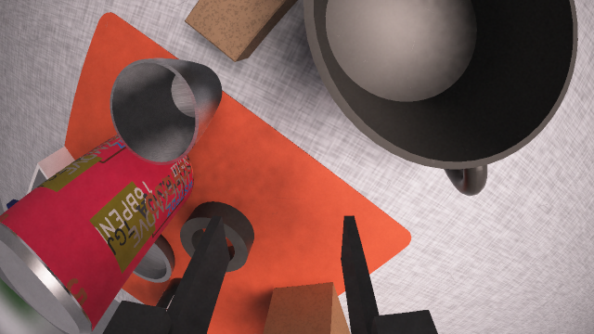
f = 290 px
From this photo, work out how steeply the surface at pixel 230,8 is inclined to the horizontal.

0 deg

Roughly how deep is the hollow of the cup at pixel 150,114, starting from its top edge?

4.5 centimeters

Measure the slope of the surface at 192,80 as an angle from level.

85 deg

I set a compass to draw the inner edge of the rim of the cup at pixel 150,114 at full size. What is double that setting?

4.7 centimeters

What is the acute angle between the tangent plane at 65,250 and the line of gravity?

0 deg

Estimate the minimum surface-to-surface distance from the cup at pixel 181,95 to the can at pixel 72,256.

0.8 centimeters

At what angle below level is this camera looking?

63 deg

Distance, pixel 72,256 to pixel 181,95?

10.8 centimeters

